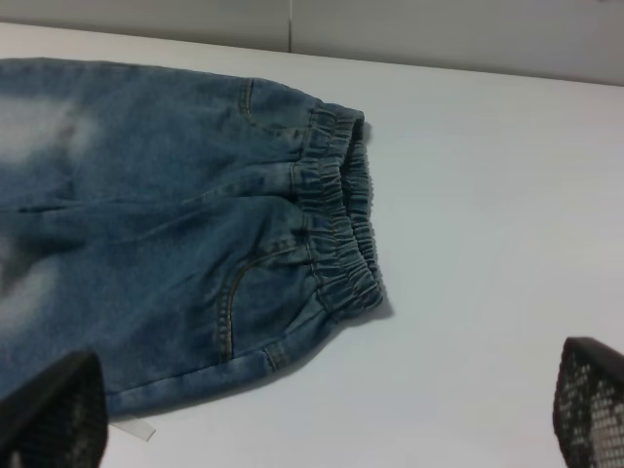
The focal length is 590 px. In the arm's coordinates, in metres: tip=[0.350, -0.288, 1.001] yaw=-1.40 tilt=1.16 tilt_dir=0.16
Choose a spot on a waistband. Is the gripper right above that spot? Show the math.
Waistband: pixel (336, 235)
Spot straight below the gripper: below the picture
Offset right in the picture ≈ 0.036 m
Offset up in the picture ≈ 0.264 m
Picture right, in the arm's axes = (cos(yaw), sin(yaw)) = (cos(-1.40), sin(-1.40)) = (0.170, -0.985)
Picture up, in the arm's axes = (-sin(yaw), cos(yaw)) = (0.985, 0.170)
Move = offset right × picture right + offset up × picture up = 0.036 × (0.170, -0.985) + 0.264 × (0.985, 0.170) = (0.266, 0.009) m
Target = tip + move = (0.350, -0.288) + (0.266, 0.009) = (0.616, -0.279) m
Length of the move = √(0.266² + 0.009²) = 0.266 m
Lined up (within 0.02 m)? 0.266 ≥ 0.02, so no
